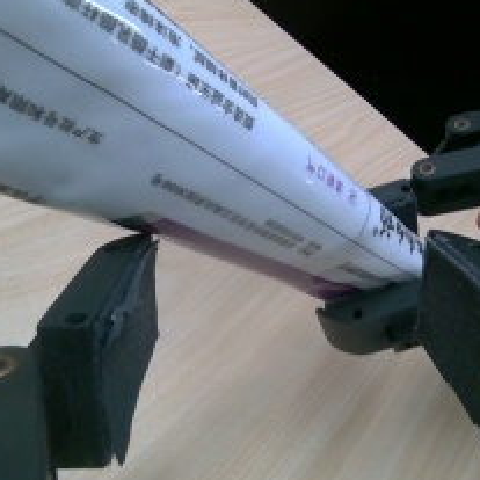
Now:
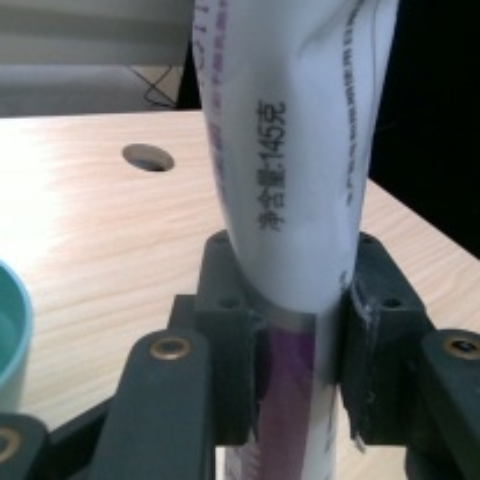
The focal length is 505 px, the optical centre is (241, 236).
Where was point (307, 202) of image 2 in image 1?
moved
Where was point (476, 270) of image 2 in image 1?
[373, 120]
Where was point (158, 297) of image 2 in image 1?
out of view
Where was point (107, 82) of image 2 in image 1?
out of view
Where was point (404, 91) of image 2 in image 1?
out of view
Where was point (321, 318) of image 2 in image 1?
moved
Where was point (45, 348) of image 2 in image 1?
out of view
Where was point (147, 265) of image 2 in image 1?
out of view
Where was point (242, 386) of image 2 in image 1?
on the gripper
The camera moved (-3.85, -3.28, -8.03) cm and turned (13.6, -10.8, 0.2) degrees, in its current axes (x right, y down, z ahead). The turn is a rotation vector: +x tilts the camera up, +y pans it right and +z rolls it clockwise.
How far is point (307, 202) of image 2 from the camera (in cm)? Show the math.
In image 1: it moved, so can't triangulate
Depth by eye ≈ 7.4 cm
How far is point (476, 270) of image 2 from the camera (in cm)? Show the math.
In image 1: (373, 120)
Lens distortion: small
With the camera's turn undone = (373, 120) rotated by (-13.6, 10.8, -0.2) degrees = (476, 238)
Disparity in y = 238 - 270 = -32 px
Pixels from centre = 238 - 236 = 2 px
Depth = (focal length · move down - pixels from centre · move ahead) / disparity = (505 · (-3.28) - 2 · (-8.03)) / (-32) = (-1656.4 - (-16.06)) / (-32) = -1640.34 / (-32) = 51.3 cm
